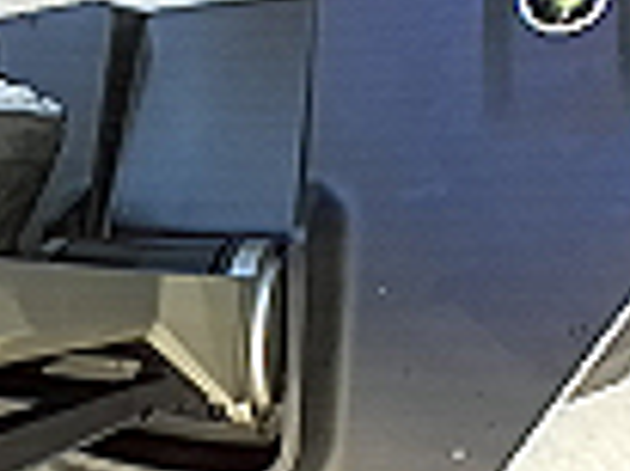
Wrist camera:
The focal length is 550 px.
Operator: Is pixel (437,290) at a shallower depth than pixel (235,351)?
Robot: No
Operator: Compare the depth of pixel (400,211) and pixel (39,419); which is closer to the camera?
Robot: The closer one is pixel (39,419).
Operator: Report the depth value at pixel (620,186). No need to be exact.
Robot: Depth: 38 centimetres.
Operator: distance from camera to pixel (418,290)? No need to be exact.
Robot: About 38 centimetres.
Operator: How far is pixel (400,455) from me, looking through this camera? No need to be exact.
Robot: Pixel (400,455) sits about 36 centimetres away.
